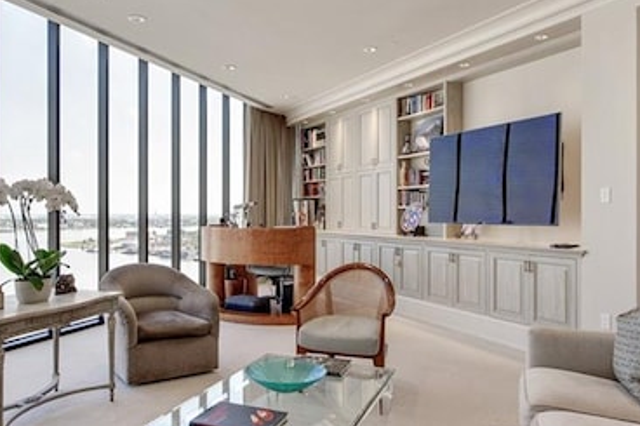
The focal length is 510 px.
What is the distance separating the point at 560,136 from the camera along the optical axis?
4461 mm

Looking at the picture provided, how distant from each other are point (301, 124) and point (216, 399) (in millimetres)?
6503

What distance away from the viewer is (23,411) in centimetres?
281

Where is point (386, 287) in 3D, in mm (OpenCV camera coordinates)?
(448, 517, 3673)

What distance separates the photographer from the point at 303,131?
27.9ft

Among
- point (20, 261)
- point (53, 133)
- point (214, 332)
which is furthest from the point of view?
point (53, 133)

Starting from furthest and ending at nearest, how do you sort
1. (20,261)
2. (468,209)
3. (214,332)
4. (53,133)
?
(468,209) > (53,133) > (214,332) > (20,261)

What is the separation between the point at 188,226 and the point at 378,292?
349 centimetres

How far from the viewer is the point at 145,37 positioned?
15.1 feet

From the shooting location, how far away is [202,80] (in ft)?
20.3

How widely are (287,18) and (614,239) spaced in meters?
2.99

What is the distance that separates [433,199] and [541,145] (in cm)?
137

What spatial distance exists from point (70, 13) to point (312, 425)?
3.69 m

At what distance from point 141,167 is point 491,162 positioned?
3658 millimetres

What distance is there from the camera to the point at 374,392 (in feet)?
8.29

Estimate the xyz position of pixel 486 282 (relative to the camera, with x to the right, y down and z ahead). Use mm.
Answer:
(1535, 646, 5056)

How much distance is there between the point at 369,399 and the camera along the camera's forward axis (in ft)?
7.96

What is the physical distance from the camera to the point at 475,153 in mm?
5215

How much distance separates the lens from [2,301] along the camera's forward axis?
2632mm

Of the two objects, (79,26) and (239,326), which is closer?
(79,26)

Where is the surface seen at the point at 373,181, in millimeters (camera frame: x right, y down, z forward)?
(677, -430, 6959)

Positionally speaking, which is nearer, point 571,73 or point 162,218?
point 571,73

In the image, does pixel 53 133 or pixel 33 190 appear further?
pixel 53 133
